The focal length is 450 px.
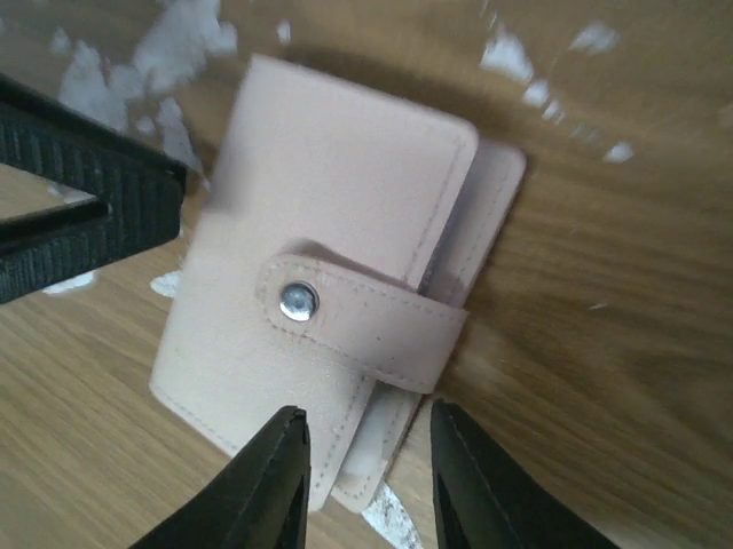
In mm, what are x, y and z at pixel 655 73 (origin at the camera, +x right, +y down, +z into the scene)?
(61, -43, 95)

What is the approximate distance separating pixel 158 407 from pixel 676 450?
0.16 m

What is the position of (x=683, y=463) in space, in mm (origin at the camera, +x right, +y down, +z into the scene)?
(67, 40, 95)

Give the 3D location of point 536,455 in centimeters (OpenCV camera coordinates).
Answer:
(4.1, 4.3, 10.7)

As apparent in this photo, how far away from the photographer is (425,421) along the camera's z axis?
0.12 metres

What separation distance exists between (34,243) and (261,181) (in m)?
0.05

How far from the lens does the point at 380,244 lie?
103 mm

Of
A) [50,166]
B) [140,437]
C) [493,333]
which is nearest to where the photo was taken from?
[50,166]

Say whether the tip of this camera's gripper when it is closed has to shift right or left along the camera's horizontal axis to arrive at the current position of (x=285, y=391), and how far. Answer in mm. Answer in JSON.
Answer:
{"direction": "left", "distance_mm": 22}

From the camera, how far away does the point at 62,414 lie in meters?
0.19

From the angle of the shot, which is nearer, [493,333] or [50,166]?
[50,166]

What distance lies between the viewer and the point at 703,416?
0.09 m

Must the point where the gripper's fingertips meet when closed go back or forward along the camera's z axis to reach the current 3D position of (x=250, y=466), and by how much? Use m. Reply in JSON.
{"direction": "back", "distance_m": 0.028}

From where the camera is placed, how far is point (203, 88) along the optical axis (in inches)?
5.82

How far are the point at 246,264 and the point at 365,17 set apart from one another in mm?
75

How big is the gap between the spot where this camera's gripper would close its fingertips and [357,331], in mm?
22

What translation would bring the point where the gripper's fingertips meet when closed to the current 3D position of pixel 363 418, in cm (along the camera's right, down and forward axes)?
(-0.2, 0.4, 2.0)

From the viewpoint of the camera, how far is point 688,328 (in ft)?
0.31

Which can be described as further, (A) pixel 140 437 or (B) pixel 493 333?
(A) pixel 140 437

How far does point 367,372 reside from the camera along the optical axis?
0.349 feet

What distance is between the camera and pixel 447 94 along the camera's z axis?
0.11 m

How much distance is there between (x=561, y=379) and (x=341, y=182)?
0.07 meters

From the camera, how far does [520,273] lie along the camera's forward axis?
0.11m

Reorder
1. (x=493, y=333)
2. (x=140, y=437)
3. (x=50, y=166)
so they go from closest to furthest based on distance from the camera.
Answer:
1. (x=50, y=166)
2. (x=493, y=333)
3. (x=140, y=437)

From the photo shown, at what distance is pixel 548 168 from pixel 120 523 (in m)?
0.20

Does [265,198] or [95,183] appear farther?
[265,198]

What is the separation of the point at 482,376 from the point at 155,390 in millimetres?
99
